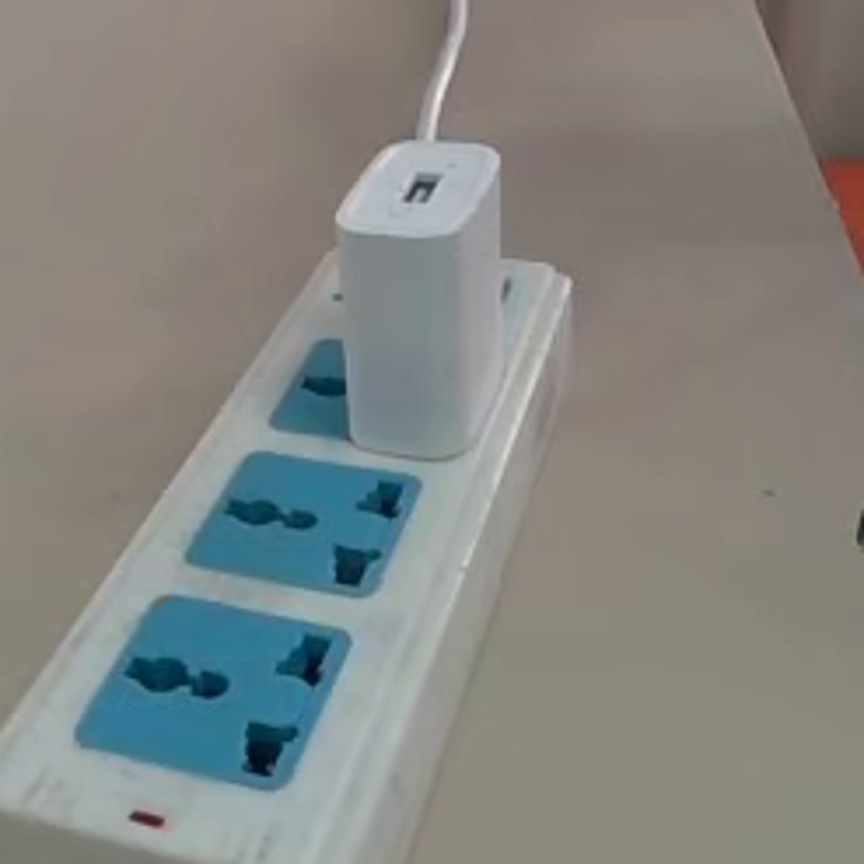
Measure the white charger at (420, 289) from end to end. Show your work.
Real span ≈ 5.8 cm
Endpoints: (416, 141), (425, 456)
Span in pixels = √((425 - 416)² + (456 - 141)²) = 315 px
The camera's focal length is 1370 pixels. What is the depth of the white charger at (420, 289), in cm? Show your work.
Distance = focal length · real span / span in pixels = 1370 · 5.8 / 315 = 25.2 cm
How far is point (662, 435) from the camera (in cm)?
31.1
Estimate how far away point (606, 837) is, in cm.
22.6
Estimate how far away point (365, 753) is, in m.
0.200
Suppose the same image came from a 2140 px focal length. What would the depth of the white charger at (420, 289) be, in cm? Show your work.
Distance = focal length · real span / span in pixels = 2140 · 5.8 / 315 = 39.4 cm
